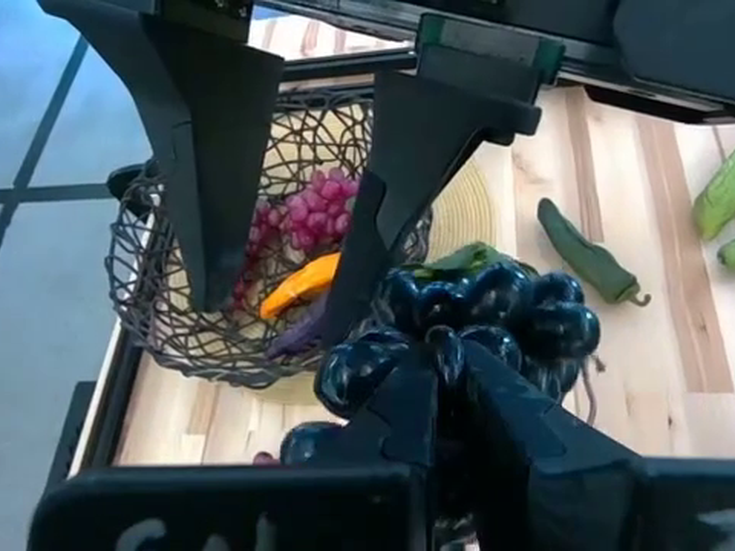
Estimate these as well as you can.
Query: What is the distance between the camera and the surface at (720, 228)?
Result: 45.1 centimeters
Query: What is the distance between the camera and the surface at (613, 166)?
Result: 52.3 centimeters
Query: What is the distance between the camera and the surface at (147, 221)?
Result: 60.2 centimeters
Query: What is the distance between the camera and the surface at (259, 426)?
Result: 48.5 centimeters
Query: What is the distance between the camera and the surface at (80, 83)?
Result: 220.0 centimeters
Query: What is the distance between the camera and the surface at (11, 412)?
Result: 154.1 centimeters
